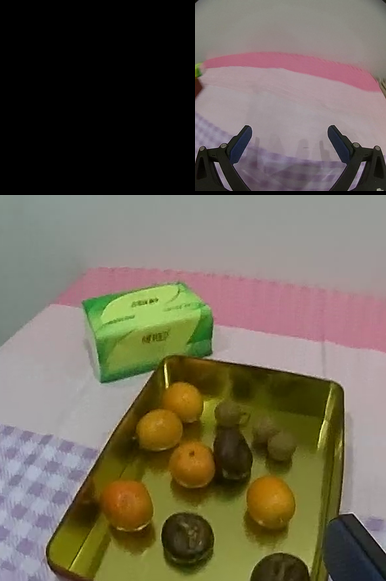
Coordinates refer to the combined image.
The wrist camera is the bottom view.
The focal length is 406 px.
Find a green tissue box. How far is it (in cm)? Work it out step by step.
Position in the image: (148, 327)
Opposite edges: (91, 342), (212, 316)
Size in pixels = √((212 - 91)² + (342 - 316)²) = 124 px
Actual size ≈ 13.5 cm
Depth = focal length × actual size / size in pixels = 406 × 13.5 / 124 = 44.2 cm
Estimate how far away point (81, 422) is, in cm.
40.2
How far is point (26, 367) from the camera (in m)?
0.487
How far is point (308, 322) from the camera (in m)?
0.507
